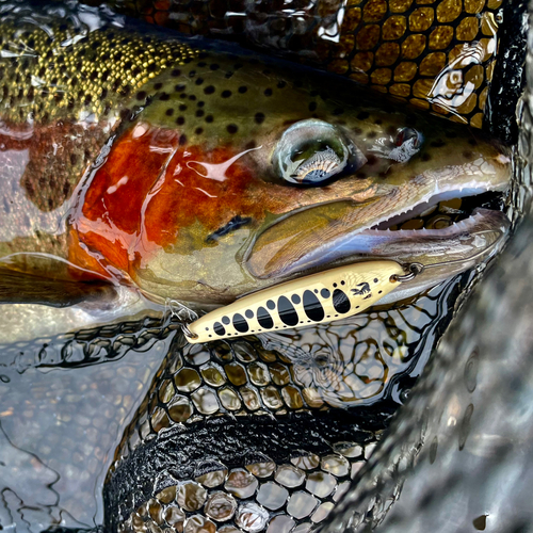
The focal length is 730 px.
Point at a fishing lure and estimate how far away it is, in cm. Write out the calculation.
Pixel: (301, 302)
Endpoints: (186, 334), (412, 274)
Size in pixels = sqrt((412 - 186)^2 + (334 - 274)^2) = 234 px
Real size: about 6.8 cm
Depth = focal length * real size / size in pixels = 730 * 6.8 / 234 = 21.2 cm
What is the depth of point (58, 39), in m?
0.242
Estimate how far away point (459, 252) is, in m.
0.204
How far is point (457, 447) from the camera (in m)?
0.154
